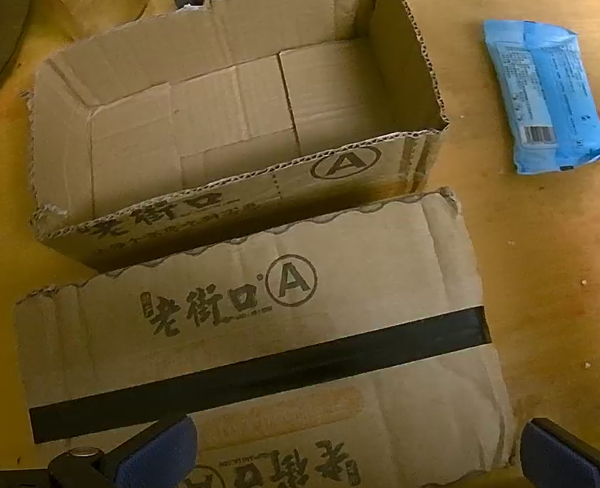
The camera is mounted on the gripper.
Which is the more faraway one, the surface at 23,222 or the surface at 525,383? Use a full sentence. Between the surface at 23,222 and the surface at 525,383, the object deeper in the scene is the surface at 23,222.
How far does the surface at 555,10 sit from the surface at 73,213 in cm? Use a full sentence. The straight-line distance between the surface at 73,213 and the surface at 555,10 is 39.7 centimetres.
Using depth, how far is the surface at 531,19 from the surface at 430,354 in cm? Use a full sentence. The surface at 531,19 and the surface at 430,354 are 30.2 centimetres apart.
